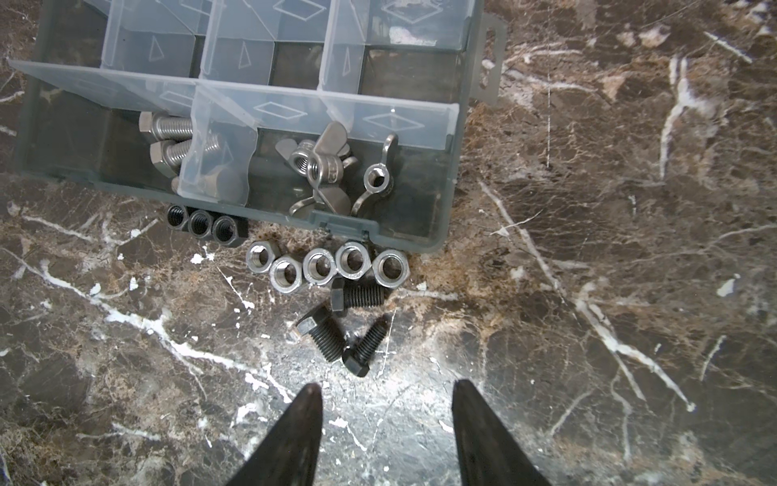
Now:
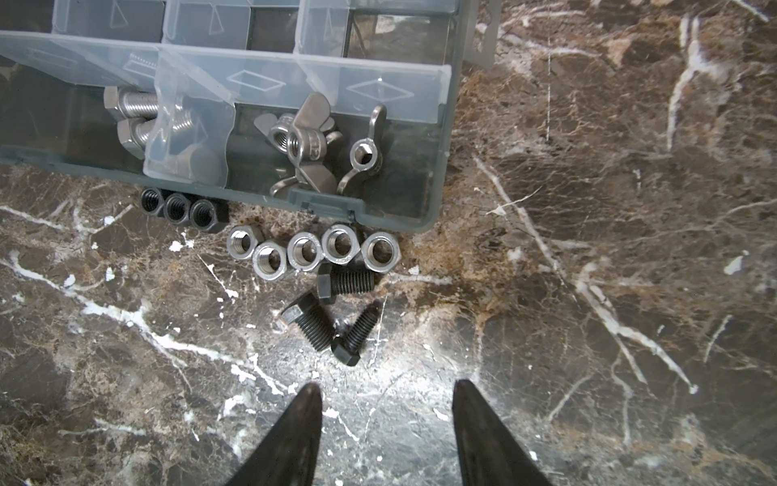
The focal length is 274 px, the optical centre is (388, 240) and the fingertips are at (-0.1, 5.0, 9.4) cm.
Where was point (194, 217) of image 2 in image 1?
[216, 232]
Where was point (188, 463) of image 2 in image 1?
[200, 469]
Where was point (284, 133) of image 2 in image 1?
[304, 158]
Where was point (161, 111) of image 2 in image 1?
[196, 137]
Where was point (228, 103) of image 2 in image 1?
[252, 128]
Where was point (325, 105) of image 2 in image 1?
[343, 133]
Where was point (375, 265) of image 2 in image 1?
[385, 281]
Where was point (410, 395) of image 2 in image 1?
[417, 407]
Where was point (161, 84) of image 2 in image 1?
[197, 114]
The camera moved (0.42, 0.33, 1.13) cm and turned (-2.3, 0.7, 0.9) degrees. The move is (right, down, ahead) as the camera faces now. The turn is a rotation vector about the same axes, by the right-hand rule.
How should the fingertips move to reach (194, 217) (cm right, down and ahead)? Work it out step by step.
Match in image 1: (216, 232)
Lens distortion: small
With the camera's turn undone = (216, 232) rotated by (2.3, -0.7, -0.9) degrees = (211, 224)
Disparity in x = 211 - 194 = 17 px
Pixels from centre = 211 - 388 = -177 px
Depth = (focal length * move right - pixels from centre * move ahead) / disparity = (274 * 0.42 - (-177) * 1.13) / 17 = (115.08 - (-200.01)) / 17 = 315.09 / 17 = 18.5 cm
Right of the camera = (x - centre x) * depth / focal length = (194 - 388) * 18.5 / 274 = -13.1 cm
Down from the camera = (y - centre y) * depth / focal length = (217 - 240) * 18.5 / 274 = -1.6 cm
From the fingertips = (right, down, depth) - fingertips = (-13.1, -1.6, 18.5) - (-0.1, 5.0, 9.4) = (-13.0, -6.6, 9.1) cm
Would the fingertips close on that exact spot? no
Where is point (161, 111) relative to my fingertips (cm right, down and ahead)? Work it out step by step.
Match in image 1: (196, 137)
Lens distortion: small
With the camera's turn undone = (196, 137) rotated by (2.3, -0.7, -0.9) degrees = (186, 126)
Disparity in x = 186 - 161 = 25 px
Pixels from centre = 186 - 388 = -202 px
Depth = (focal length * move right - pixels from centre * move ahead) / disparity = (274 * 0.42 - (-202) * 1.13) / 25 = (115.08 - (-228.26)) / 25 = 343.34 / 25 = 13.7 cm
Right of the camera ~ -11.4 cm
Down from the camera ~ -6.1 cm
From the fingertips = (right, down, depth) - fingertips = (-11.4, -6.1, 13.7) - (-0.1, 5.0, 9.4) = (-11.3, -11.1, 4.3) cm
Would the fingertips close on that exact spot? no
